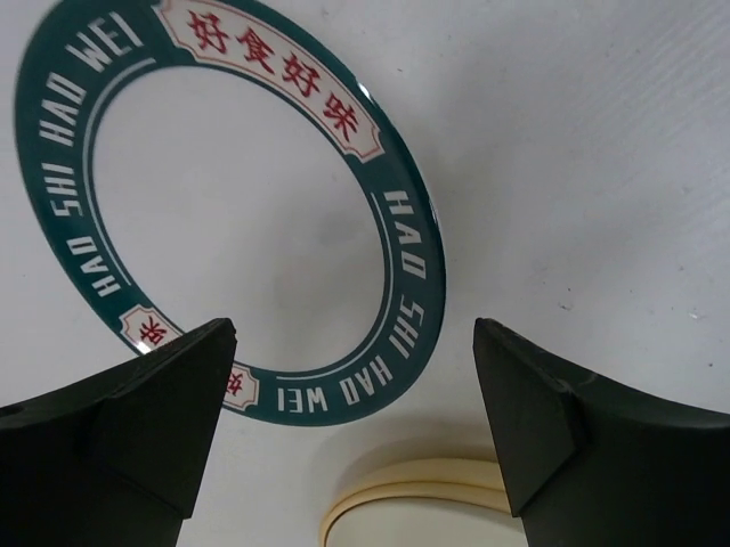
Input: How far is the green plate seen at (400, 268) from where the picture was taken?
Output: 6.4 inches.
Input: What depth does the camera see the point at (298, 342) at?
Output: 7.9 inches.
Input: Could you check if the point at (186, 467) is closer to the camera than 6.6 inches? Reply YES or NO.
Output: YES.
Input: Relative to the camera, is the point at (698, 72) nearer than the point at (64, 466)? Reply YES or NO.
Output: NO.
Input: The point at (573, 186) or the point at (110, 229): which one is farther away from the camera?
Output: The point at (110, 229).
